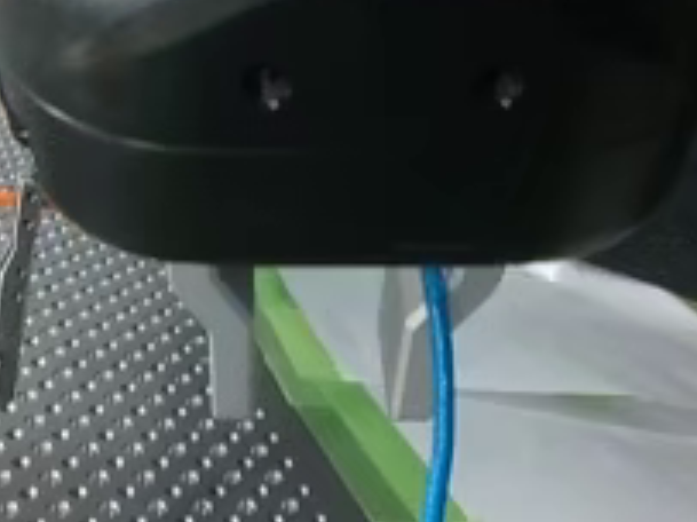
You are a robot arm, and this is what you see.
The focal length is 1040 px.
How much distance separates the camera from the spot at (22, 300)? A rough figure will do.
Approximately 10 inches.
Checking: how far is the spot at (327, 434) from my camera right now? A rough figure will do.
Approximately 20 inches.
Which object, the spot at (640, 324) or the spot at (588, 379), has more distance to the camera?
The spot at (640, 324).
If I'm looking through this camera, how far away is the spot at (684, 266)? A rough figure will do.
Approximately 35 inches.
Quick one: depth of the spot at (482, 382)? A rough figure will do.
Approximately 24 inches.
